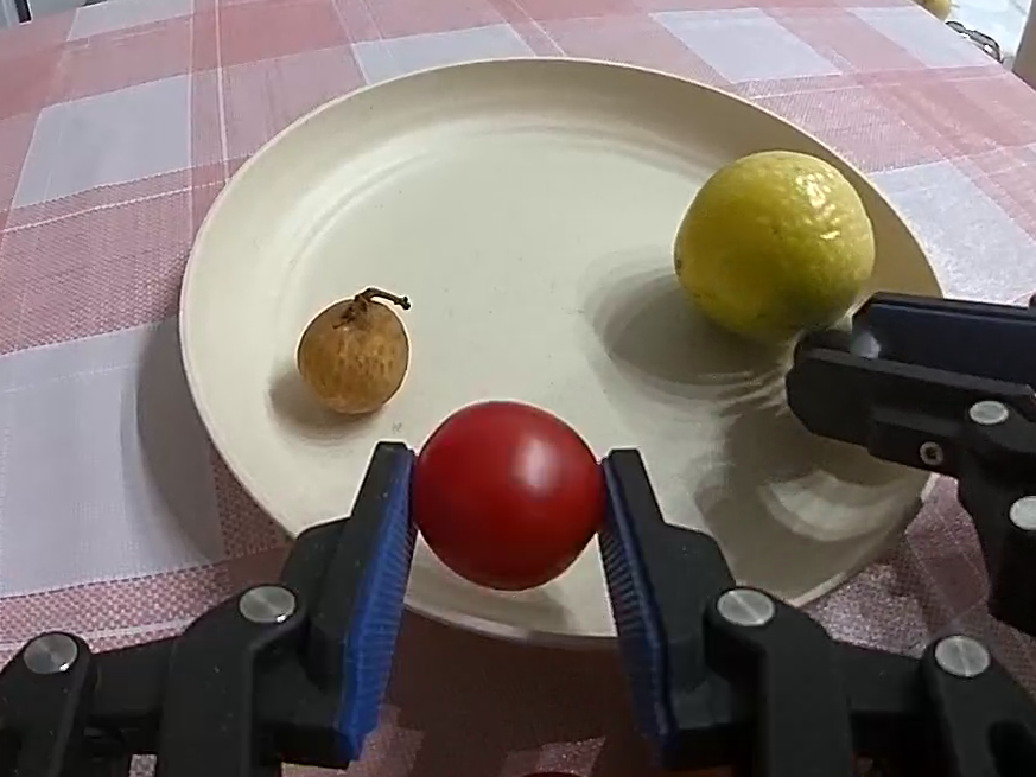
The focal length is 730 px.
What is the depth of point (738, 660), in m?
0.070
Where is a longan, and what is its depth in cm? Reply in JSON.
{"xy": [353, 355], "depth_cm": 17.9}
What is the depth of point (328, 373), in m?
0.179
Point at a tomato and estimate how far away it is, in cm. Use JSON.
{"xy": [507, 509], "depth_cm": 10.6}
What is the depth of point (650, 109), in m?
0.289
